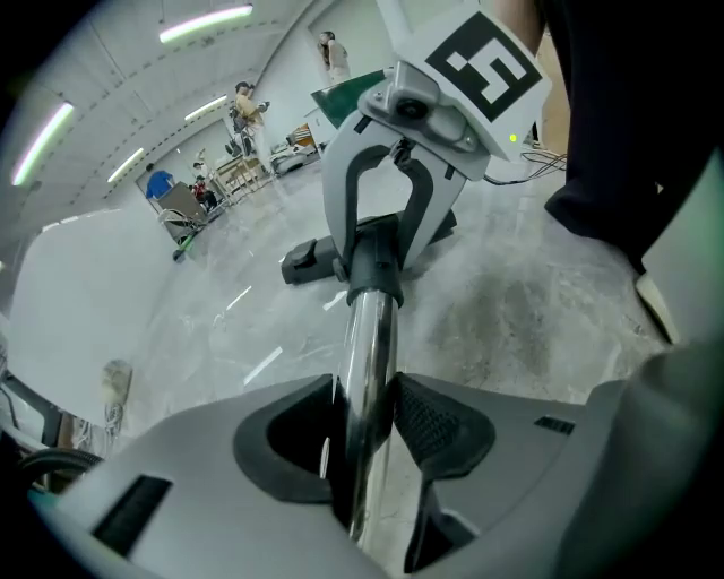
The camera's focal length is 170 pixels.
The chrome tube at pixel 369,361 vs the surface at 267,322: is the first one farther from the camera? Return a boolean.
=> false
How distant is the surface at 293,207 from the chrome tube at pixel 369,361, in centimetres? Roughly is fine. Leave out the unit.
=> 60
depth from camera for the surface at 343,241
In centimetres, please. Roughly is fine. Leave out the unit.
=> 14
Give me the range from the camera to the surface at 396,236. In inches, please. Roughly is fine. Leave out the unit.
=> 6
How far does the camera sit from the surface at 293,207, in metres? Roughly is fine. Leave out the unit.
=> 0.53
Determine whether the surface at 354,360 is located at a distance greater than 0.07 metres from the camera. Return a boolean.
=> true
